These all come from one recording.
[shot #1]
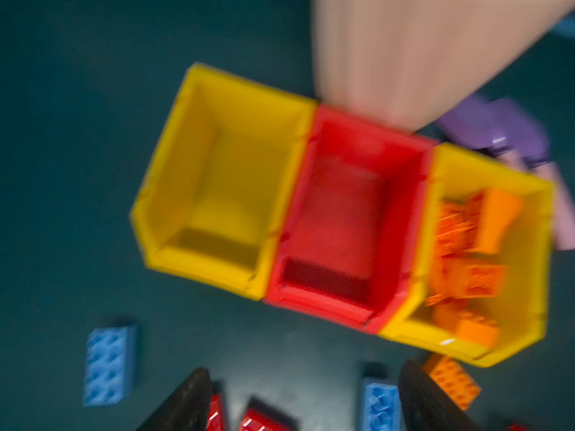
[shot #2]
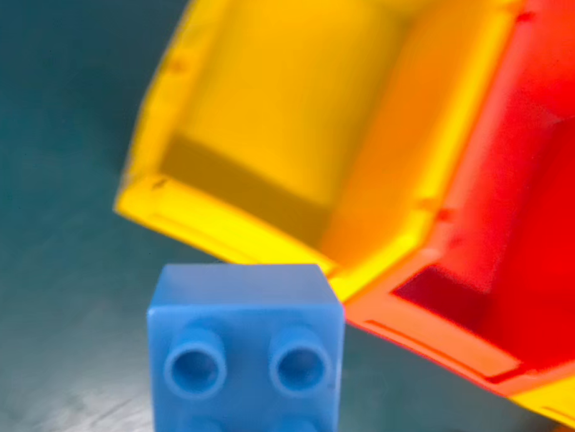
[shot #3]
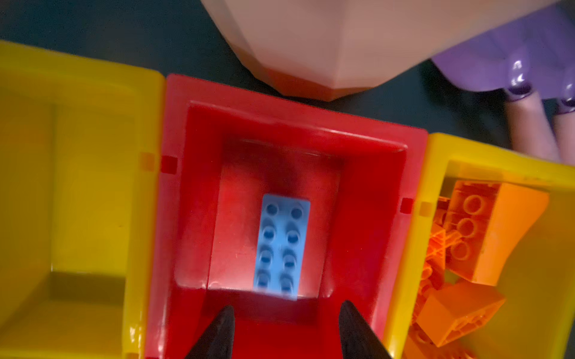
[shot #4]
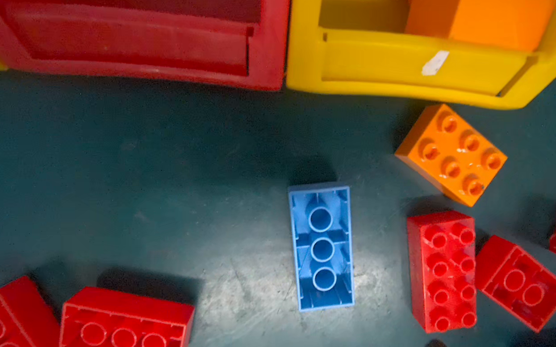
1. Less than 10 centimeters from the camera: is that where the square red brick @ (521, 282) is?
no
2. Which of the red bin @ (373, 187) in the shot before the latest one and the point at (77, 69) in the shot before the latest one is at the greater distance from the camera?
Probably the red bin @ (373, 187) in the shot before the latest one.
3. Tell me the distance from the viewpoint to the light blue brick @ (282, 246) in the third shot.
It's 13.3 centimeters away.
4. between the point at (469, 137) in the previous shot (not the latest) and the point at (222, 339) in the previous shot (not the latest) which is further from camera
The point at (469, 137) in the previous shot (not the latest), I'd say.
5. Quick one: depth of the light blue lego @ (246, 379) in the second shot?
Looks like 6.9 centimeters.
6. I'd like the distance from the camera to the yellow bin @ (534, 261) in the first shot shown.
Around 21.3 centimeters.
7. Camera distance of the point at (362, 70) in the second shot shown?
The camera is 25.5 centimeters from the point at (362, 70) in the second shot shown.
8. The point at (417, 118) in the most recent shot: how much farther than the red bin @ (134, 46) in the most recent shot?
It's 4.3 centimeters deeper.
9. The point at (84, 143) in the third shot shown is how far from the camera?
15.1 centimeters.
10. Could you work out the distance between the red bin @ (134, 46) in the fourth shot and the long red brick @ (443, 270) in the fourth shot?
About 19.0 centimeters apart.
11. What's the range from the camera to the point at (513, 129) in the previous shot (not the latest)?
About 16.4 centimeters from the camera.
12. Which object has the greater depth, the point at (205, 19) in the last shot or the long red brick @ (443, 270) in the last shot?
My answer is the long red brick @ (443, 270) in the last shot.
